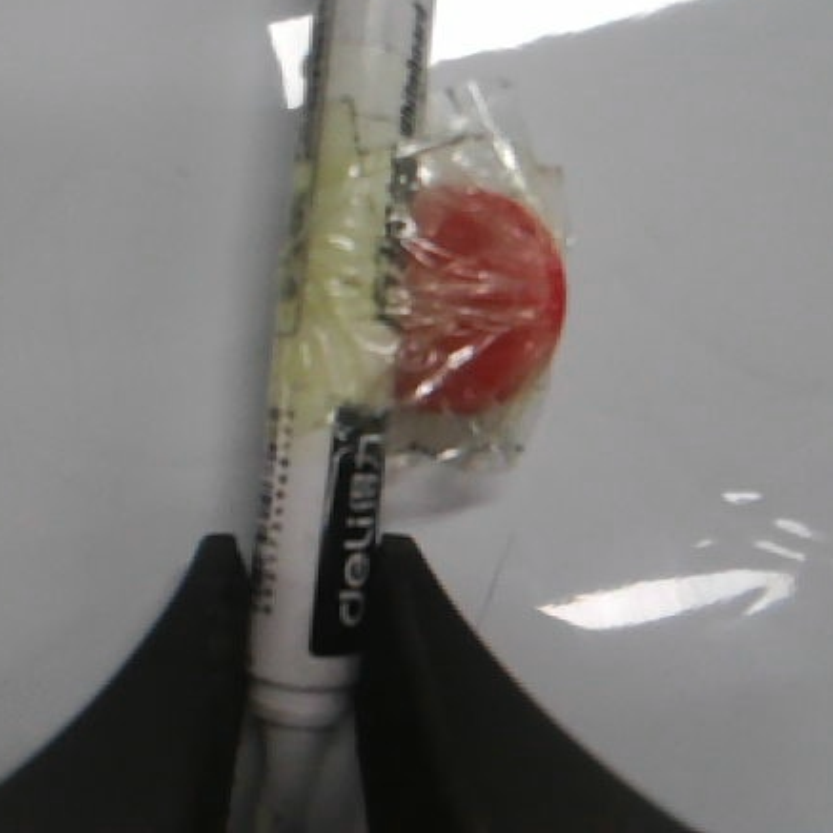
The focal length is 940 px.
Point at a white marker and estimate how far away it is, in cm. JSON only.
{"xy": [336, 342], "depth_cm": 10.8}
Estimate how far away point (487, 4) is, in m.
0.13
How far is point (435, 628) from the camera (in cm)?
9.1
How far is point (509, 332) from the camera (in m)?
0.11
